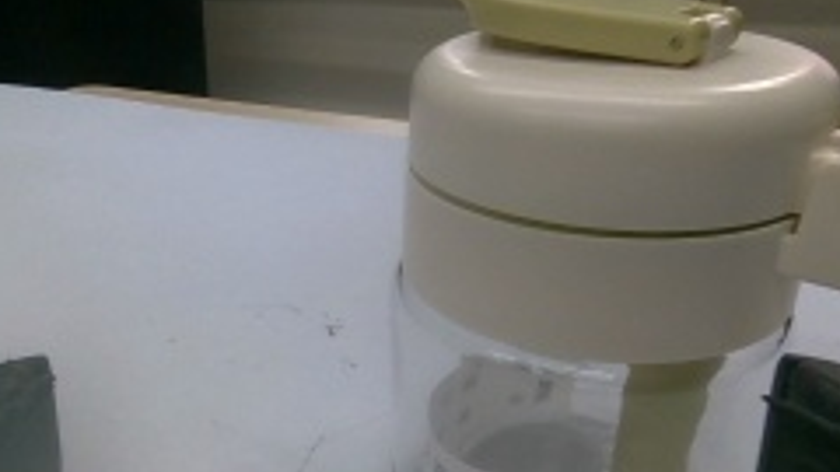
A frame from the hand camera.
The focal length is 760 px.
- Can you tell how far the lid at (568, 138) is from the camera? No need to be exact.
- about 12 cm
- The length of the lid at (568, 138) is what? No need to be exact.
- about 7 cm
